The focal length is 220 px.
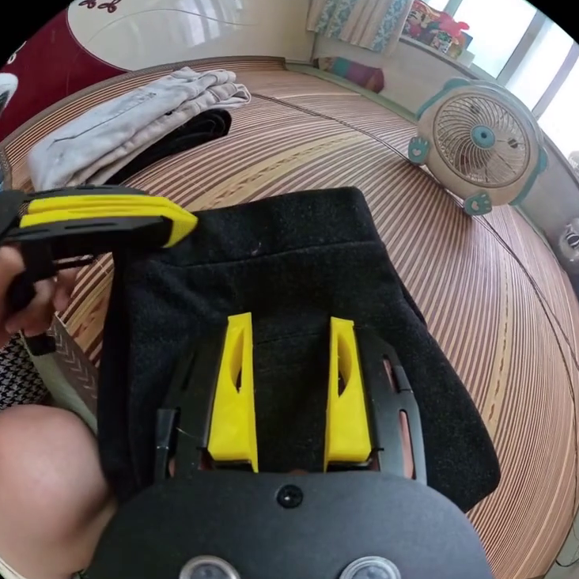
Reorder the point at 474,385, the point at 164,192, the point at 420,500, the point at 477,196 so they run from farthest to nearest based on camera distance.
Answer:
the point at 477,196 > the point at 164,192 > the point at 474,385 > the point at 420,500

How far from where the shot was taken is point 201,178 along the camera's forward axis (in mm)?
285

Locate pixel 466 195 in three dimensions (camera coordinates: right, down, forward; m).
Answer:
(0.410, -0.242, 0.406)

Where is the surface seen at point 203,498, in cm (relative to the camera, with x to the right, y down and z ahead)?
(-2.2, 5.0, 3.6)

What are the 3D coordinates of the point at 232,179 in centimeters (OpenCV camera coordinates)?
(-8.0, -15.7, 29.2)

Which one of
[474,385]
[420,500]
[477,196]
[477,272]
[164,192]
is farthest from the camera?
[477,196]

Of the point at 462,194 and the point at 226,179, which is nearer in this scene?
the point at 226,179

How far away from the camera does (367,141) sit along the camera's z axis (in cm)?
47.3

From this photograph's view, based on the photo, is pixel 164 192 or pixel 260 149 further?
pixel 260 149

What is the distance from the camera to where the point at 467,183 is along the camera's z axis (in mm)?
392

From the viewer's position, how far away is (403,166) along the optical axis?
1.477 ft

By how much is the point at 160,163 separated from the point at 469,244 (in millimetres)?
575

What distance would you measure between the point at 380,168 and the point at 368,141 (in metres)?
0.131

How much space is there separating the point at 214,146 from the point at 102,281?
0.281 meters

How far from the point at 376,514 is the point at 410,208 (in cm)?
42.5

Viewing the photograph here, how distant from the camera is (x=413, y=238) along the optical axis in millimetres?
309

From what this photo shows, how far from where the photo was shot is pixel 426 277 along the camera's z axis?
0.275 metres

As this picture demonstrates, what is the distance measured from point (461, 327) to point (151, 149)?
1.708ft

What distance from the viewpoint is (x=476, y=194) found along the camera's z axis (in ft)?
1.260

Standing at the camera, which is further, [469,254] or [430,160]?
[430,160]

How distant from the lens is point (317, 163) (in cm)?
35.3

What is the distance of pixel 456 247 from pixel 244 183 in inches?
14.73

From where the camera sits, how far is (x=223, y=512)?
0.033 m
